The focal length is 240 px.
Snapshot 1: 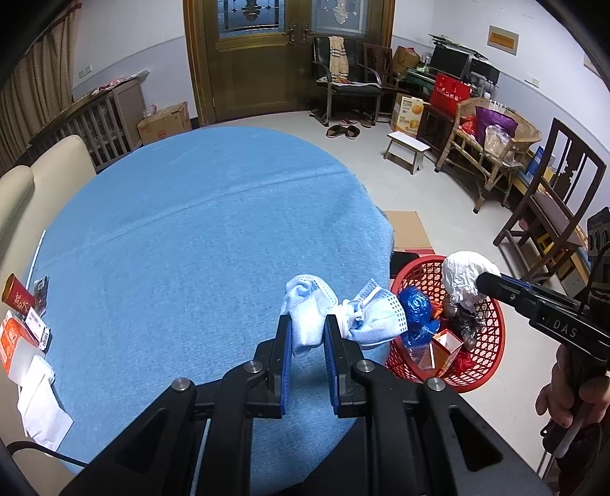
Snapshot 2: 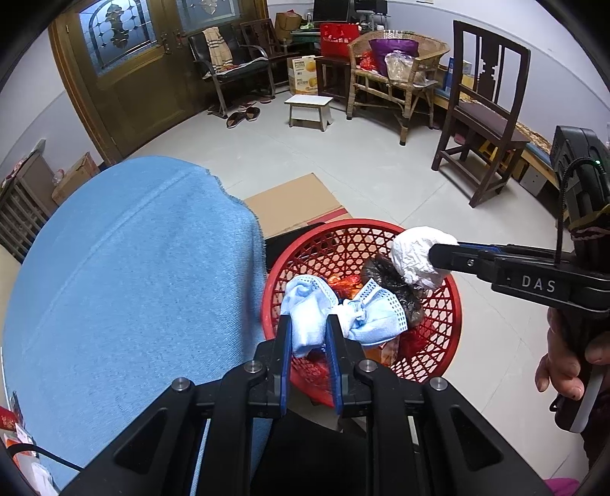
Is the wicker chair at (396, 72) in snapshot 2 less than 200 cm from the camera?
Yep.
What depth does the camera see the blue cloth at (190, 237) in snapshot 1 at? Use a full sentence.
The blue cloth at (190, 237) in snapshot 1 sits 32.2 cm from the camera.
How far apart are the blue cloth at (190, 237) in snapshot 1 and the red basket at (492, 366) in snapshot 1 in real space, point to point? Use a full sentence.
The Euclidean distance from the blue cloth at (190, 237) in snapshot 1 to the red basket at (492, 366) in snapshot 1 measures 52.3 cm.
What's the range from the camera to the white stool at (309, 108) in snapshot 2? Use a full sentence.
In camera coordinates, the white stool at (309, 108) in snapshot 2 has a depth of 136.7 cm.
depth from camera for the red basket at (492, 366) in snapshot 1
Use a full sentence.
The camera's distance to the red basket at (492, 366) in snapshot 1 comes out to 25.8 cm.
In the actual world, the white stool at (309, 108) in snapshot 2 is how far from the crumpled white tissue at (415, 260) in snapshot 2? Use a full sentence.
The distance separating the white stool at (309, 108) in snapshot 2 and the crumpled white tissue at (415, 260) in snapshot 2 is roughly 158.3 cm.
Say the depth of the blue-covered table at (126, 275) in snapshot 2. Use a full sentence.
The blue-covered table at (126, 275) in snapshot 2 has a depth from the camera of 23.9 cm.
